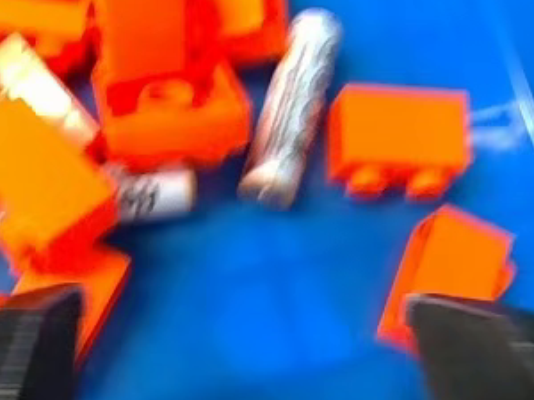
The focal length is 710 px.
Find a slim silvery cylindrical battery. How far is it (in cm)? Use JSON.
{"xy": [296, 100], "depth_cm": 16.0}
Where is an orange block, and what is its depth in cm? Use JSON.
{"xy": [394, 136], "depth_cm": 16.1}
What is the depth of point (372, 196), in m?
0.171
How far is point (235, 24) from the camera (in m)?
0.157
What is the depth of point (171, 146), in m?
0.146
